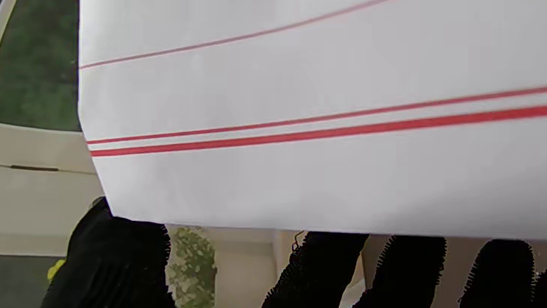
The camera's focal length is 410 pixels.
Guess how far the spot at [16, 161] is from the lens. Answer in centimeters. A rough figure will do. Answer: 42
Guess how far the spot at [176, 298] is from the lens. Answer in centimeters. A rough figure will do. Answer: 41
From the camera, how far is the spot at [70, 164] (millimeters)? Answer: 433
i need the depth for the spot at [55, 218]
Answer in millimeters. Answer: 405
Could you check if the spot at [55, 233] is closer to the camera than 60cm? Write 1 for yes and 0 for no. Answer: 1
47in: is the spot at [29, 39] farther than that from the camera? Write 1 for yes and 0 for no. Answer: 0
